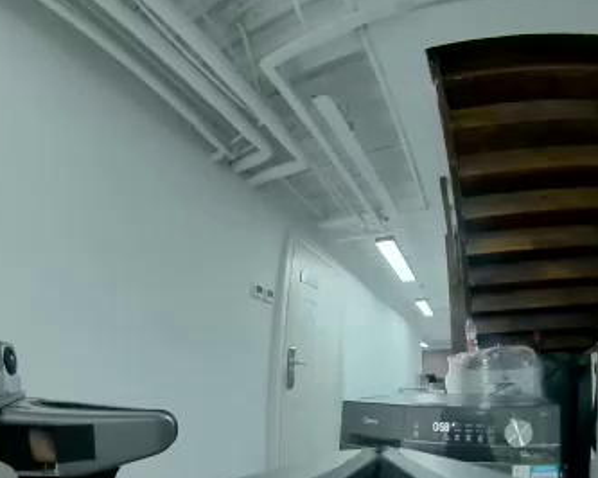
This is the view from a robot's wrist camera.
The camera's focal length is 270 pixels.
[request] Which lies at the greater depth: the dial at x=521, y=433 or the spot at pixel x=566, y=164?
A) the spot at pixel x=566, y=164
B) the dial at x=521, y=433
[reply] A
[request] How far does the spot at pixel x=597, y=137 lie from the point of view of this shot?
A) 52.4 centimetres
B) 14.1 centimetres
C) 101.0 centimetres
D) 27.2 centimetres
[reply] C
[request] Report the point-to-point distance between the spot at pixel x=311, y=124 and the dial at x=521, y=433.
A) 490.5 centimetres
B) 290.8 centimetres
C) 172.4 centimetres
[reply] C
